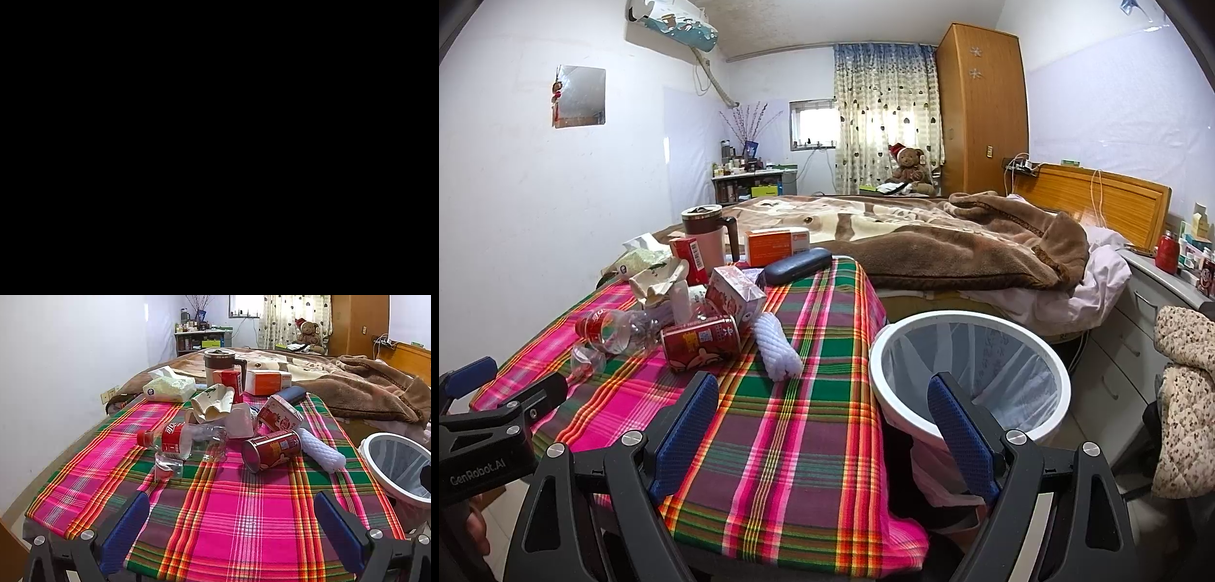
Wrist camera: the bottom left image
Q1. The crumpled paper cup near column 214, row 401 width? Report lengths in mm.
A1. 78 millimeters

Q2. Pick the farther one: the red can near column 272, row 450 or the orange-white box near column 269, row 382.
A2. The orange-white box

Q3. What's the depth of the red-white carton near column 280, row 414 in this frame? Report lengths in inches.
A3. 13 inches

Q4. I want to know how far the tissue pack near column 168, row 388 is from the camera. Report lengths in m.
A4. 0.52 meters

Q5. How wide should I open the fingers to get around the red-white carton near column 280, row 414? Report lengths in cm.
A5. 7 centimeters

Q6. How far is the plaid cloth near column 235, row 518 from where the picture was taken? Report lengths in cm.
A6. 22 centimeters

